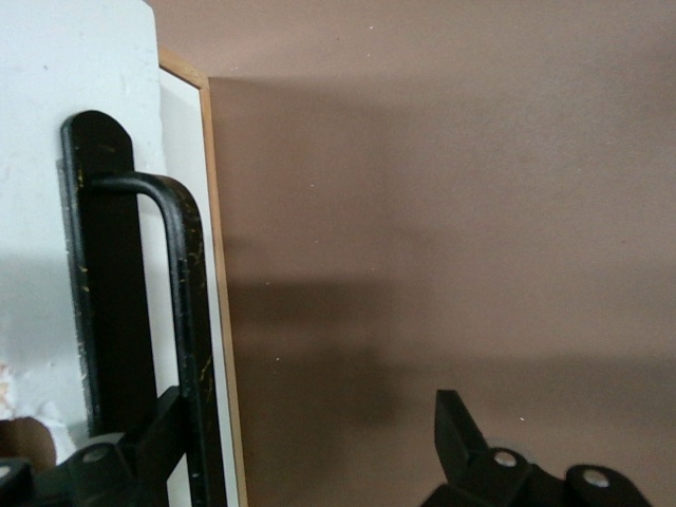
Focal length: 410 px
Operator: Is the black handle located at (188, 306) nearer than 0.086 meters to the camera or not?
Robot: No
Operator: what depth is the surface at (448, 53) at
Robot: 0.253 meters
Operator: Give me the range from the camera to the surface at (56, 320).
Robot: 0.143 meters
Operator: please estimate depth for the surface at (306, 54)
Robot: 0.274 meters
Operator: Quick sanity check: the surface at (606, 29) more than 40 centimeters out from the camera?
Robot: No
